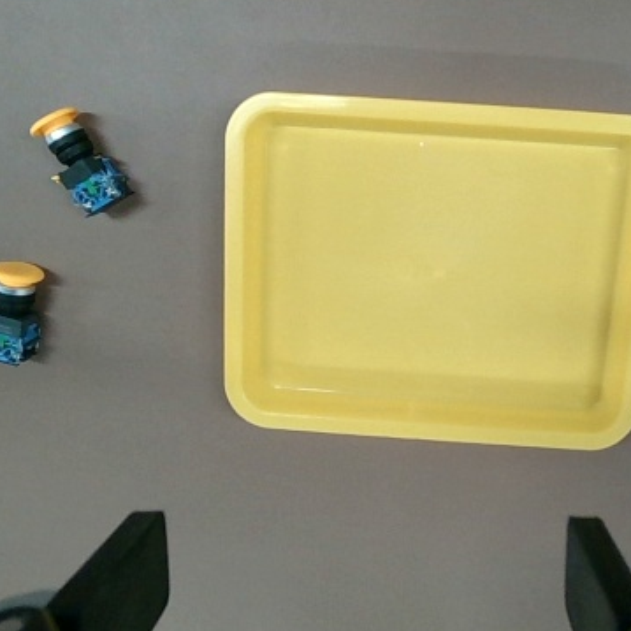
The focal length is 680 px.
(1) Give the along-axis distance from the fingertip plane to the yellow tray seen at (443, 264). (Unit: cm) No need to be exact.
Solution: 39 cm.
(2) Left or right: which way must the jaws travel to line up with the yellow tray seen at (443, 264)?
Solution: Right.
